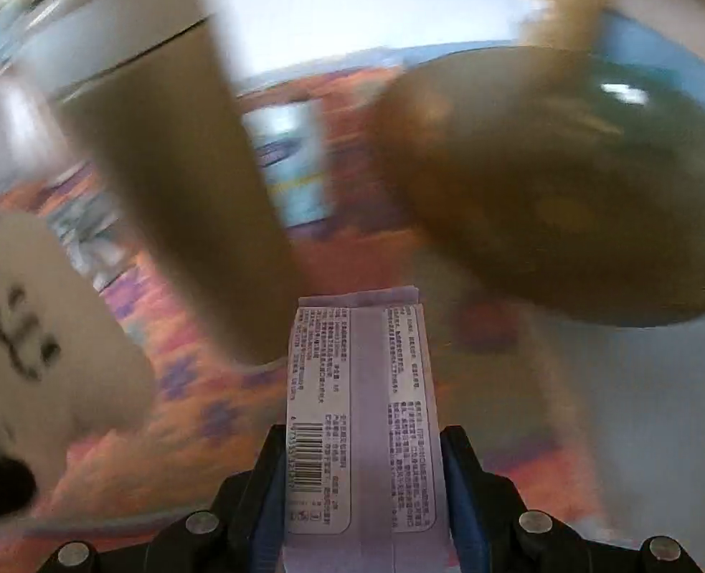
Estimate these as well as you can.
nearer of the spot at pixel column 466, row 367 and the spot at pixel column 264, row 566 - the spot at pixel column 264, row 566
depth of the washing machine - not in view
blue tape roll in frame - no
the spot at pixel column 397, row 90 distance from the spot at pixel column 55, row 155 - 385 millimeters
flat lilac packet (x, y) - column 363, row 427
